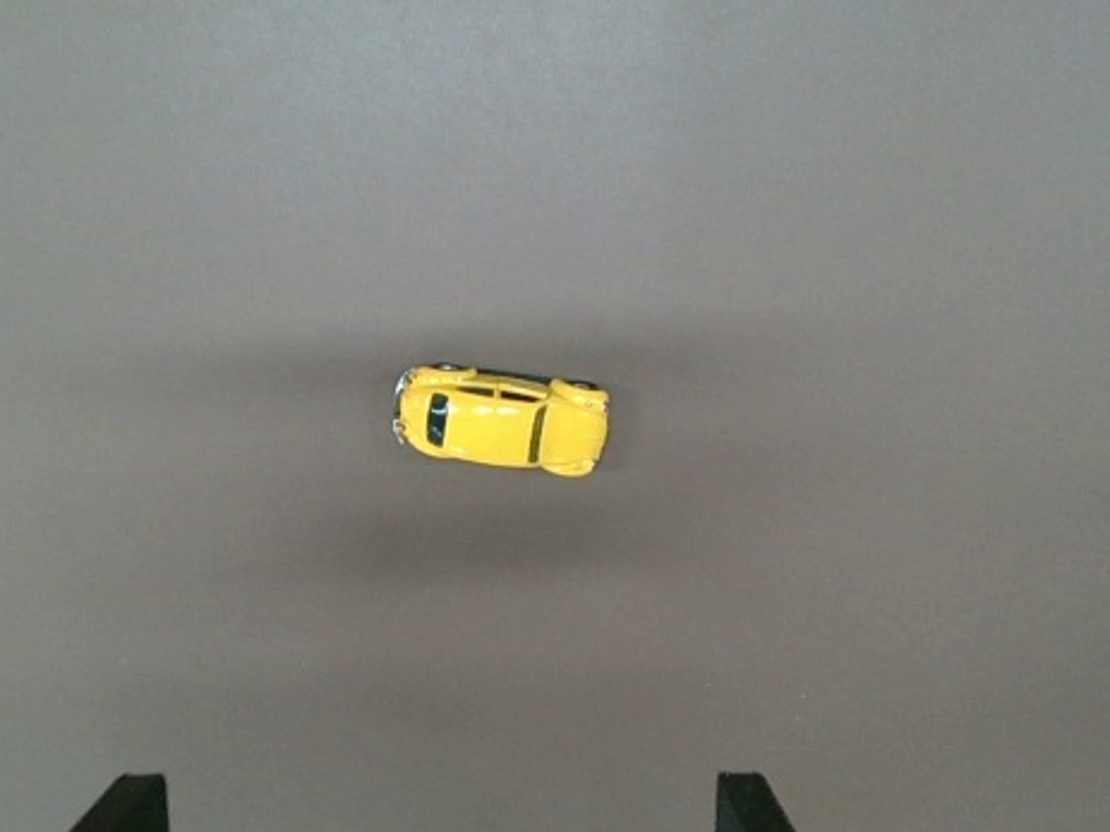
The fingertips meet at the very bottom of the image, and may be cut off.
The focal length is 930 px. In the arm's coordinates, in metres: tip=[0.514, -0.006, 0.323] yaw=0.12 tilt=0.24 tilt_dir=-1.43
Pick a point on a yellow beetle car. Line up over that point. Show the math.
Yellow beetle car: at (492, 418)
Where the gripper would land: (479, 354)
Offset right in the picture: about 0.007 m
Offset up in the picture: about -0.023 m
Picture right, in the arm's axes = (cos(yaw), sin(yaw)) = (cos(0.12), sin(0.12)) = (0.993, 0.120)
Picture up, in the arm's axes = (-sin(yaw), cos(yaw)) = (-0.120, 0.993)
Move = offset right * picture right + offset up * picture up = 0.007 * (0.993, 0.120) + (-0.023) * (-0.120, 0.993) = (0.010, -0.022) m
Target = tip + move = (0.514, -0.006) + (0.010, -0.022) = (0.524, -0.028) m
Length of the move = sqrt(0.010^2 + (-0.022)^2) = 0.024 m
Lined up already (within 0.02 m)? 0.024 >= 0.02, so no
